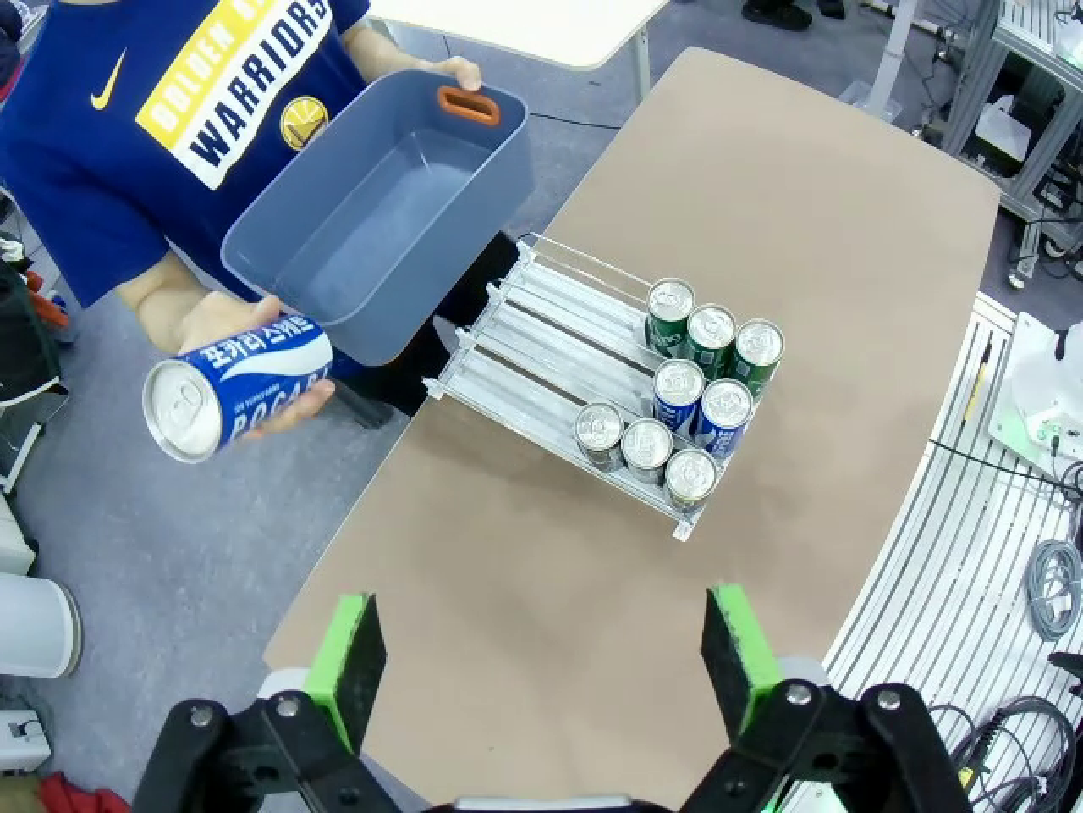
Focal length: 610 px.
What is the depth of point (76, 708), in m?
1.58
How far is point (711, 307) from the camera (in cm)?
61.8
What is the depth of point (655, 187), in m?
0.84
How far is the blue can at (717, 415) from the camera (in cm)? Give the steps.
Physical size ≈ 4.7 cm
Edge pixels: (700, 407), (743, 428)
Apparent size = √((743 - 700)² + (428 - 407)²) = 48 px
Distance = focal length · physical size / apparent size = 610 · 4.7 / 48 = 59.7 cm
